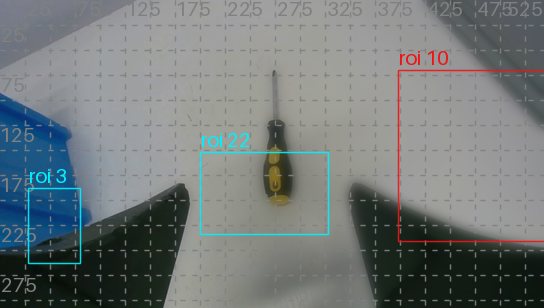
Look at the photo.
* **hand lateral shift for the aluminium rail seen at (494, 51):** 21.0 centimetres right.
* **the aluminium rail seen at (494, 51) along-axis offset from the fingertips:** 15.9 centimetres.
